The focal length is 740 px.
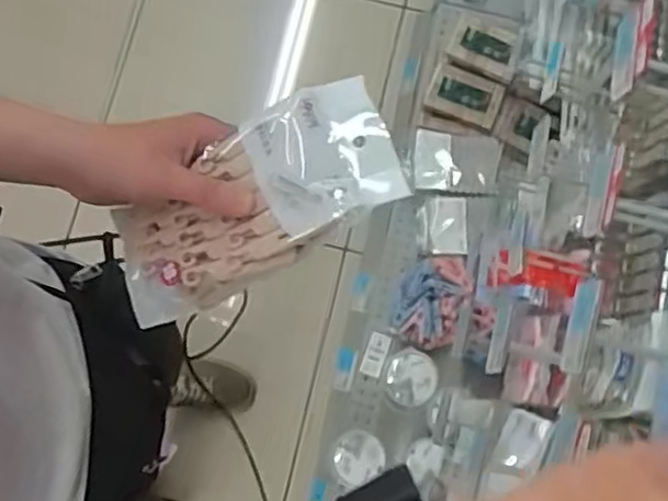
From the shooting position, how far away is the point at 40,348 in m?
0.511

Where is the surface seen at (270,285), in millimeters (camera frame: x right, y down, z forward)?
(-143, 79, 1652)

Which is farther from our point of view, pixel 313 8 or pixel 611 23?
pixel 313 8

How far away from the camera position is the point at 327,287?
158.6 cm

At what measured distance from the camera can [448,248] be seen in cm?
142.1

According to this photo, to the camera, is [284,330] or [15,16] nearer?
[284,330]

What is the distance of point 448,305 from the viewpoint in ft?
4.514

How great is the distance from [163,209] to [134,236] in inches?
1.12

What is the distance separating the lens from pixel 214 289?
1.597 ft

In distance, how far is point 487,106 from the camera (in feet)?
4.839

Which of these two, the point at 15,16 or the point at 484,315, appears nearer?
the point at 484,315

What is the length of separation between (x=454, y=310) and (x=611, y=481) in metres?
0.901

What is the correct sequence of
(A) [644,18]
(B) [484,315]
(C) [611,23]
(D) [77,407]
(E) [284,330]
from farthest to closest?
(E) [284,330] → (B) [484,315] → (C) [611,23] → (A) [644,18] → (D) [77,407]

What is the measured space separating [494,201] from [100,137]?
1054 mm

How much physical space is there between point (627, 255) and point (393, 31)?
984mm

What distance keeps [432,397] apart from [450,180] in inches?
16.51

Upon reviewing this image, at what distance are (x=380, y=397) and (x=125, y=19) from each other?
45.63 inches

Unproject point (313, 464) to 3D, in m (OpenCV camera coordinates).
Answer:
(-0.040, 0.408, 1.406)

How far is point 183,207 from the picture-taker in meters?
0.493

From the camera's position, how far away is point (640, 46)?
67.6 cm

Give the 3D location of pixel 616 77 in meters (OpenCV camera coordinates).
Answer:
(0.265, -0.162, 0.697)

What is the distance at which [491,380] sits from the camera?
1.311 m

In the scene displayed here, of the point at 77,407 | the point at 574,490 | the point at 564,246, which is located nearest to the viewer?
the point at 574,490
